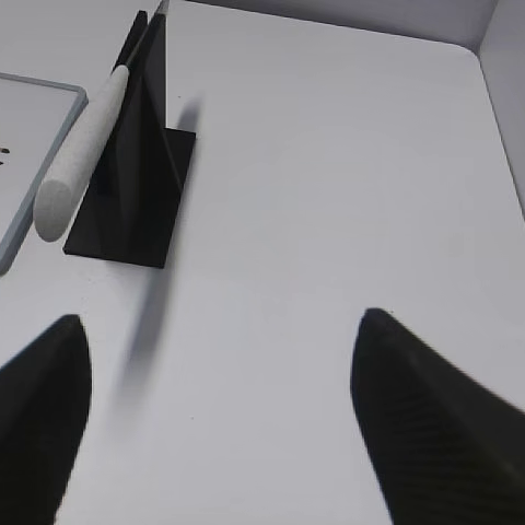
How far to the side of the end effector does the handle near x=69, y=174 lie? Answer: Left: 7.3cm.
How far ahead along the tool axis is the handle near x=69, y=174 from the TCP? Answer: 15.4cm.
